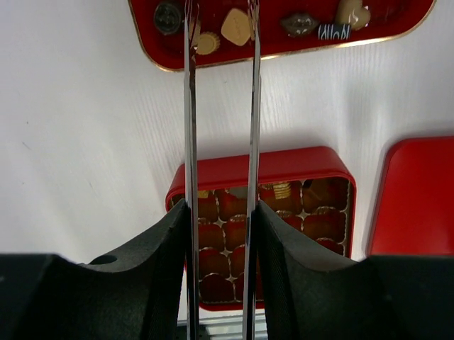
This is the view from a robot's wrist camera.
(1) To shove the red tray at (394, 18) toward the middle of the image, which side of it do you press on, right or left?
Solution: right
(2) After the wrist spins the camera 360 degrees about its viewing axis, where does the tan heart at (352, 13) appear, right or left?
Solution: right
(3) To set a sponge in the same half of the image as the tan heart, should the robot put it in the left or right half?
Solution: right
